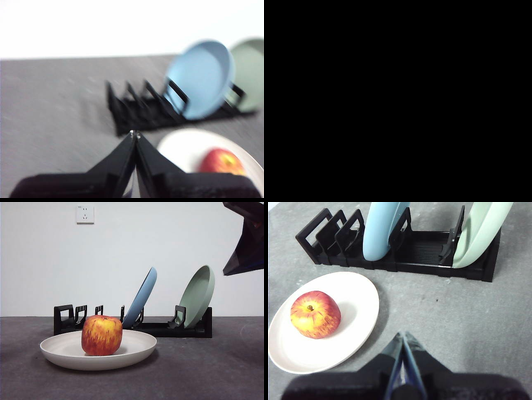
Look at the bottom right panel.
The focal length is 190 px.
What does the apple at (315,314) measure across? In mm, please.
Answer: 75
Work out how far the apple at (315,314) is from the plate at (356,305). In mm, please.
Answer: 86
